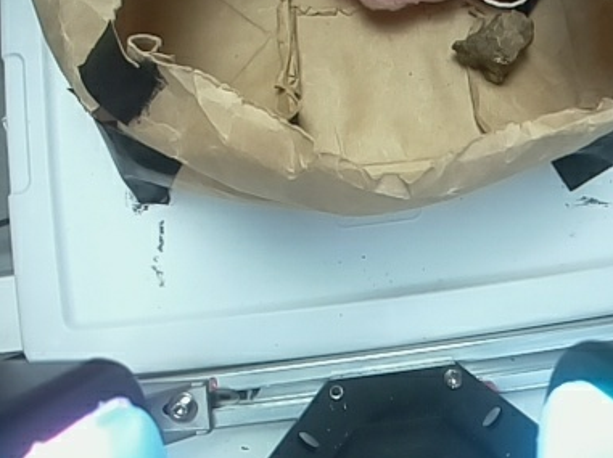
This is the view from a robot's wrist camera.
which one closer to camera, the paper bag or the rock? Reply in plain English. That would be the paper bag.
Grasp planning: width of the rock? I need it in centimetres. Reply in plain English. That'd be about 2.6 cm.
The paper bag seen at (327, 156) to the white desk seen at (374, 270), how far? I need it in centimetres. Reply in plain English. That's roughly 13.8 cm.
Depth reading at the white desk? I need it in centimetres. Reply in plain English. 28.4 cm, roughly.
